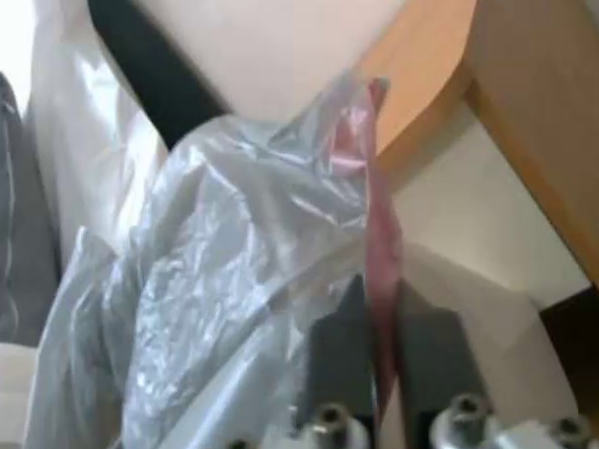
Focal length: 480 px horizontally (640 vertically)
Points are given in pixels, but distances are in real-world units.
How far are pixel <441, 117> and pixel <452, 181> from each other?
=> 5.3 cm
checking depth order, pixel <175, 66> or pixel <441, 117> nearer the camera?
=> Pixel <441, 117>
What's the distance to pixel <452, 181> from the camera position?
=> 33.2 cm
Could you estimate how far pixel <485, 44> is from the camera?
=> 31.8 cm
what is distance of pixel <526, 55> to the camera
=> 36.2 cm
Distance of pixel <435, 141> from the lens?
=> 32.0 cm
